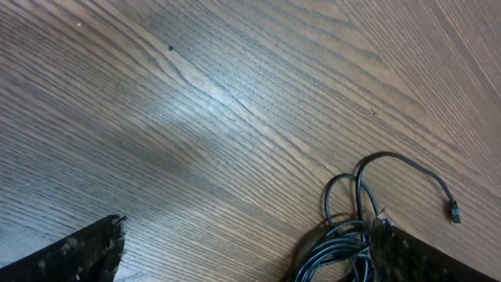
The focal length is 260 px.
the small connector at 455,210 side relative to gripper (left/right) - right
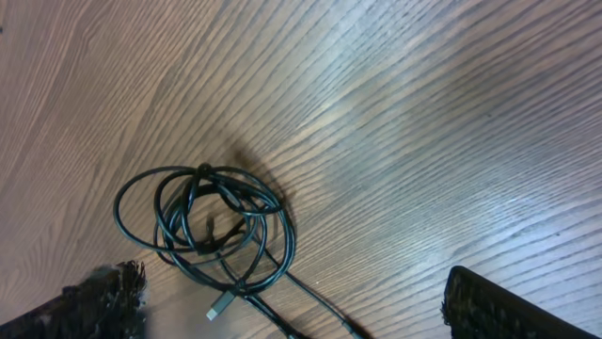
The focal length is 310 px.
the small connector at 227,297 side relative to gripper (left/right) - left
